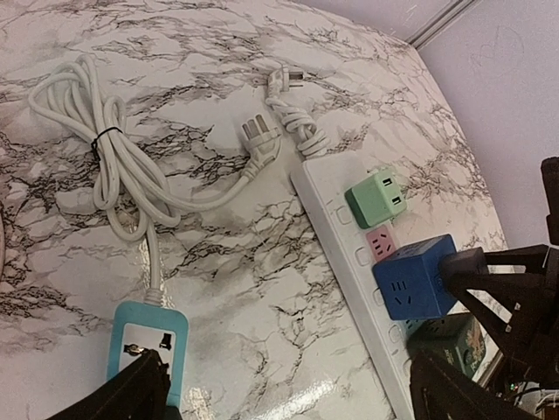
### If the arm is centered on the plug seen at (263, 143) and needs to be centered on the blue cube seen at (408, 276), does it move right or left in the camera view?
right

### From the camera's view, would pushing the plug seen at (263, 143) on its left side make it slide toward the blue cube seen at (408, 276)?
yes

